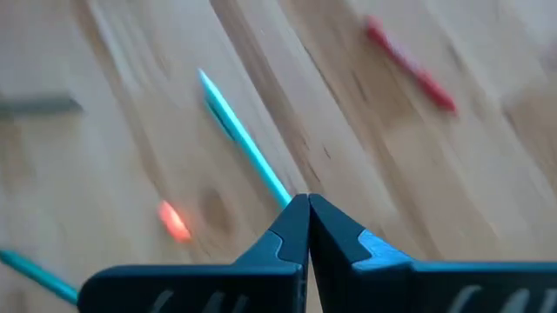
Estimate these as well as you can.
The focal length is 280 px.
Query: From the viewpoint of this shot, is the teal crayon at x=245, y=145 under 100 mm away?
Result: nope
Query: For this image, determine the depth of the red crayon at x=409, y=64. Answer in mm. Roughly is fine.
Result: Estimated at 186 mm.
Query: The tiny orange-pink eraser at x=174, y=220 — depth in mm? Roughly is fine.
Result: The depth is 192 mm.
Query: what depth is the spot at pixel x=195, y=83 at
Answer in mm. Roughly is fine.
Result: I'd say 202 mm.
Query: the depth at the spot at pixel x=259, y=234 in mm? Roughly is fine.
Result: Estimated at 185 mm.
